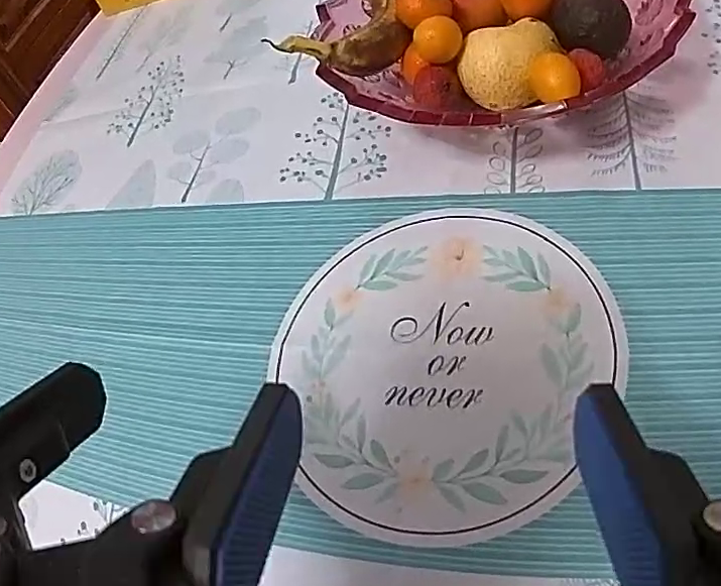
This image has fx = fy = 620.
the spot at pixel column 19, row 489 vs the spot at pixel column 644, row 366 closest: The spot at pixel column 19, row 489
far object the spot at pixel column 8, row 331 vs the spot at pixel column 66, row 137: The spot at pixel column 66, row 137
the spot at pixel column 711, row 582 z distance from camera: 2.6 inches
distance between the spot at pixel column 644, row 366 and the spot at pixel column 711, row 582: 10.0 inches
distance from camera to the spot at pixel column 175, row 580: 2.9 inches
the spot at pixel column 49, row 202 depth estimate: 21.3 inches
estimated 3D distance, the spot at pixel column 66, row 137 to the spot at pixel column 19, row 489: 22.8 inches
